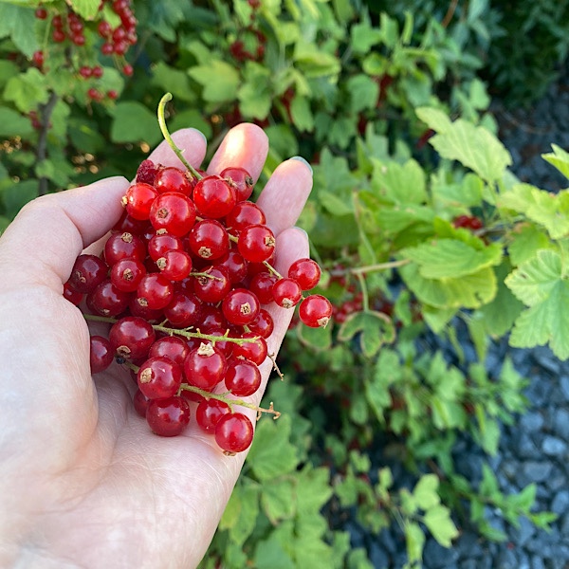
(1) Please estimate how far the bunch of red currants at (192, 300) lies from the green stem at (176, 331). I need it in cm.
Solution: Best guess: 1.2 cm.
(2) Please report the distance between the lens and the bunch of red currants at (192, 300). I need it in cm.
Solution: It's about 22.8 cm away.
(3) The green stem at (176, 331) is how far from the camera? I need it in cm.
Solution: Close to 21.9 cm.
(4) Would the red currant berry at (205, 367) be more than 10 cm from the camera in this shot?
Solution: yes
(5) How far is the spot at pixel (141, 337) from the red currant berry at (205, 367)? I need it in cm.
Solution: Approximately 2.1 cm.
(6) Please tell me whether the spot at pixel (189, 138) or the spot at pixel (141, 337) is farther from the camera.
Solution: The farther one is the spot at pixel (189, 138).
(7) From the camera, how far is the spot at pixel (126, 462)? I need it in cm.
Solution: The depth is 21.0 cm.
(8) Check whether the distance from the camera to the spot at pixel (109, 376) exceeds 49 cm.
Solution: no
